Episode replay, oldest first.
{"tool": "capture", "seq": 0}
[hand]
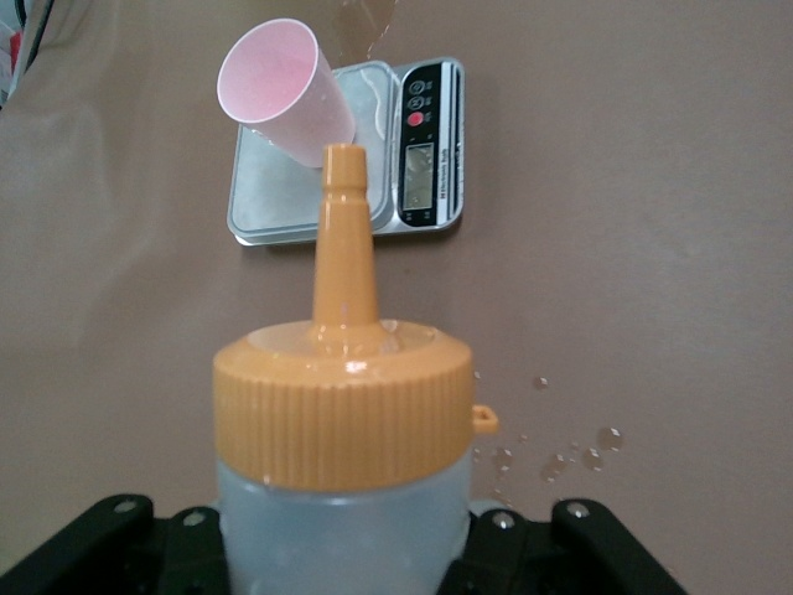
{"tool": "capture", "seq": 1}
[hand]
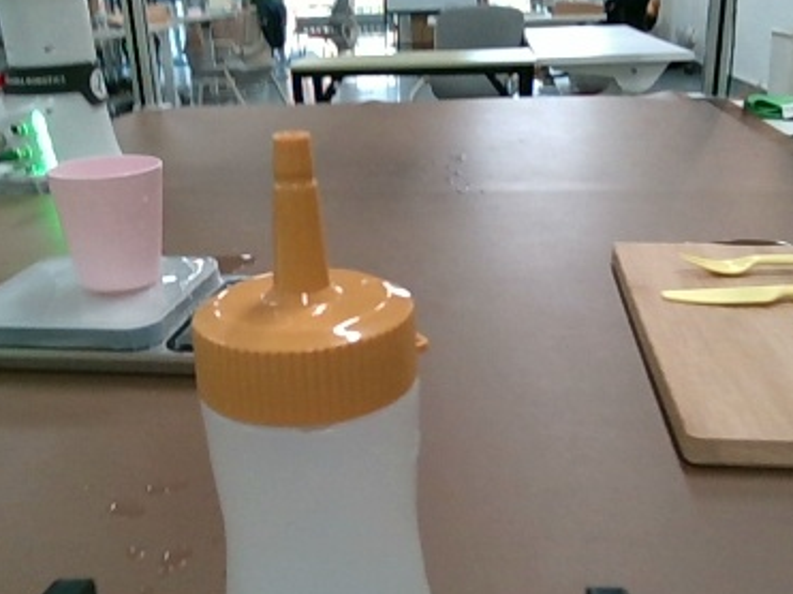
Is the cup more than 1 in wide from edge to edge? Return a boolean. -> True
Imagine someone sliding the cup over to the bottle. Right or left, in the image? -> Right
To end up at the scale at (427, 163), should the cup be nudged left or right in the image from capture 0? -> Right
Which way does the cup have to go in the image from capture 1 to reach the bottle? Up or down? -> Down
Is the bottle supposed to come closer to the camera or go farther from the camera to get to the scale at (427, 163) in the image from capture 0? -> Farther
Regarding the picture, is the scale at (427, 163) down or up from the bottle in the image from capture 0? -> Up
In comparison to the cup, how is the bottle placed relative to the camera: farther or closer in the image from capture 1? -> Closer
